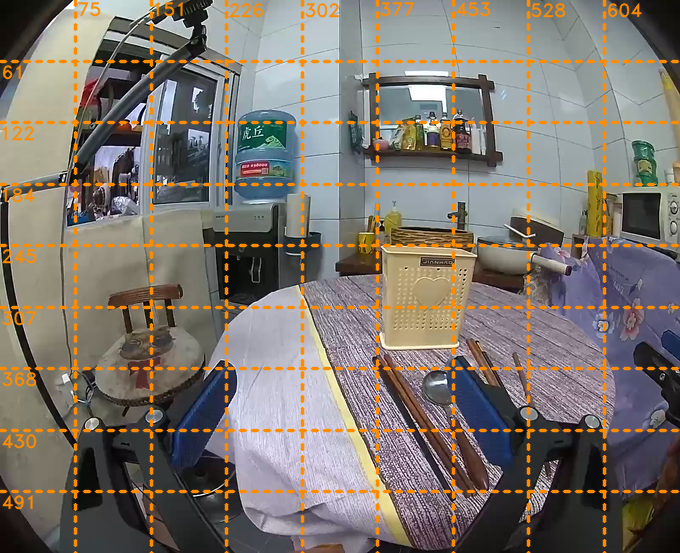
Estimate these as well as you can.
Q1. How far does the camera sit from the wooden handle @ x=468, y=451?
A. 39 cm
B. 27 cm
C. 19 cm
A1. C

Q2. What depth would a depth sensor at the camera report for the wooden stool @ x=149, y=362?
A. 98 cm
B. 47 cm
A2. B

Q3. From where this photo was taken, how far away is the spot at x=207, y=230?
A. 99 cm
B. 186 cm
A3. A

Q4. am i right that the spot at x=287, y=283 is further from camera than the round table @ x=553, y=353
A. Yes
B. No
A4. A

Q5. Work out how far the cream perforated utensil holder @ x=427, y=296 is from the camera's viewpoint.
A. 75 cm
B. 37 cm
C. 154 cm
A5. B

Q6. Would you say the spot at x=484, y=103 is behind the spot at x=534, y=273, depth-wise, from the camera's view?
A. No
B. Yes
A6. B

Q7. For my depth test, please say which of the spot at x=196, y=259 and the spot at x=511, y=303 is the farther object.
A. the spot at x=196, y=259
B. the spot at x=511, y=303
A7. A

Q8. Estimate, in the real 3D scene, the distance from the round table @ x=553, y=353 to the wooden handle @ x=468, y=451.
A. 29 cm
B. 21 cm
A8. A

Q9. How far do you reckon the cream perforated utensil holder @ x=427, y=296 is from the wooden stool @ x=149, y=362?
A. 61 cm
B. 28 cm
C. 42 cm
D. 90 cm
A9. A

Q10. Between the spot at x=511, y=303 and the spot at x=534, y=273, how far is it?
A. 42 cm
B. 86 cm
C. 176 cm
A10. A

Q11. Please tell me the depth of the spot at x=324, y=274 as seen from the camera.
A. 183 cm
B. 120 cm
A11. B

